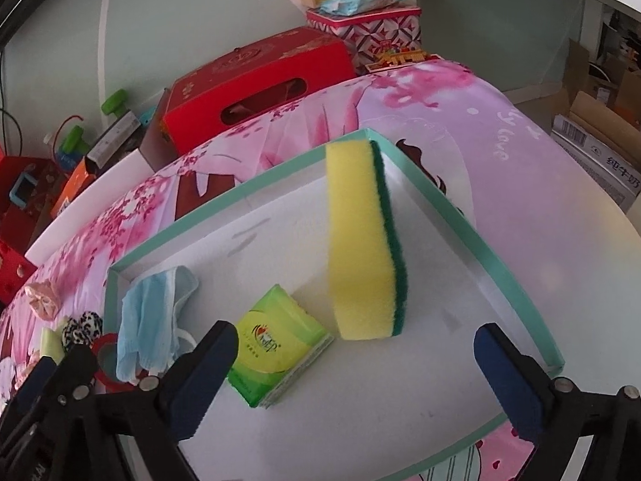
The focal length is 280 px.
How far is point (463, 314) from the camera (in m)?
0.16
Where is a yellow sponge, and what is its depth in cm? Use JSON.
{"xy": [367, 274], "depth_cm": 11.1}
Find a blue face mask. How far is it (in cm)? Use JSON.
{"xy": [149, 336], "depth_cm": 15.1}
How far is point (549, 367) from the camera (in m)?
0.11
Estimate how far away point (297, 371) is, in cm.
14.7
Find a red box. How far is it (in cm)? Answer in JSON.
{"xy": [288, 66], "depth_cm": 39.3}
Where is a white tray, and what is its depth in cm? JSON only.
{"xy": [377, 411], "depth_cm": 13.9}
